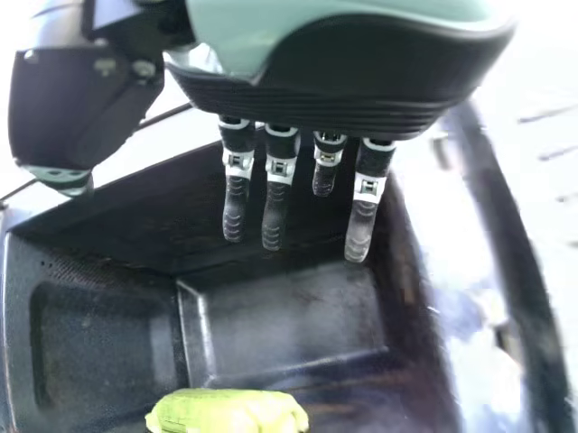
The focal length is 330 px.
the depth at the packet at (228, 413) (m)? Roughly 0.193m
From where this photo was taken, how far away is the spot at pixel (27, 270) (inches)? Roughly 9.0in
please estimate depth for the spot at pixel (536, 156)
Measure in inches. Roughly 4.3in
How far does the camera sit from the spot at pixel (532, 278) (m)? Roughly 0.104m
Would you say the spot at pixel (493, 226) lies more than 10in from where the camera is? No
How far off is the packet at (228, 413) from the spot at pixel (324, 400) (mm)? Roughly 160mm
